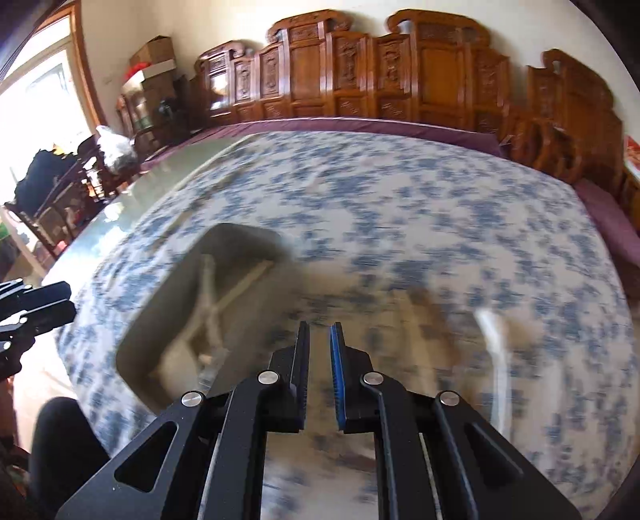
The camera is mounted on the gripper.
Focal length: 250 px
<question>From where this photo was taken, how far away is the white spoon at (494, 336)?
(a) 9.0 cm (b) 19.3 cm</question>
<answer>b</answer>
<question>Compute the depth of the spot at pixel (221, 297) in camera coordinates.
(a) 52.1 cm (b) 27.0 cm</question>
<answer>b</answer>
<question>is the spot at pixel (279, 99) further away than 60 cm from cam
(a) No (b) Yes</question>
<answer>b</answer>
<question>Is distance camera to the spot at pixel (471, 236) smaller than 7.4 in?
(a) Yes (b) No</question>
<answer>b</answer>
